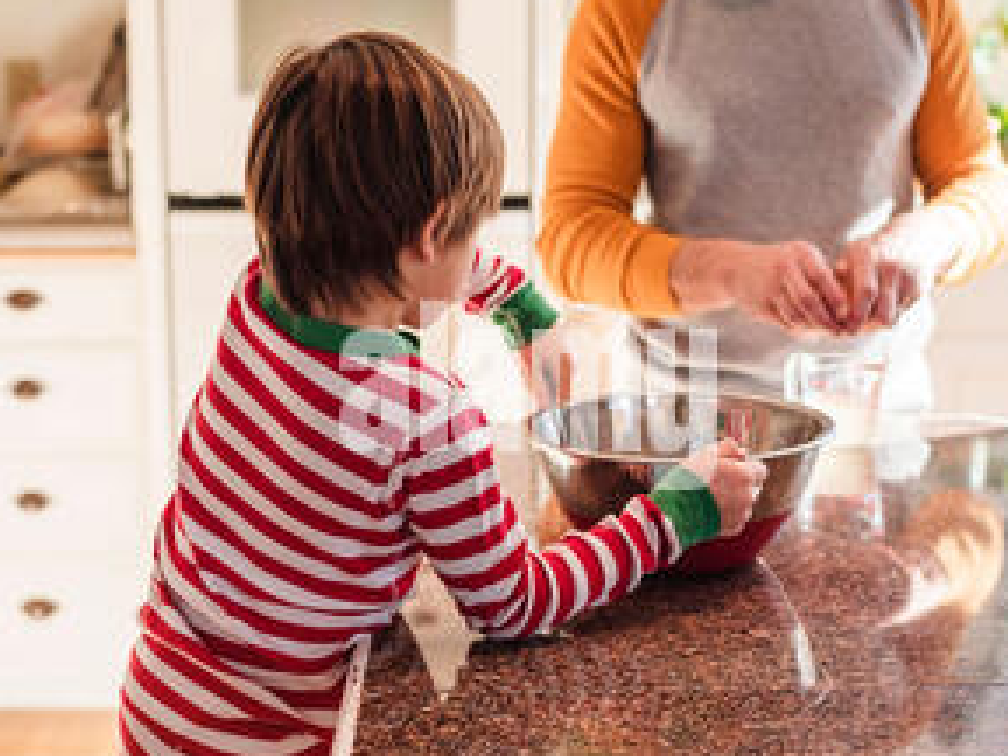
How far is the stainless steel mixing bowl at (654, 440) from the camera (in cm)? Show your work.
Edge pixels: (532, 432), (834, 432)
True span ≈ 23.0 cm
Apparent span = 834 − 532 = 302 px
Focal length ≈ 1760 px
Distance = focal length × true span / apparent span = 1760 × 23.0 / 302 = 134.0 cm
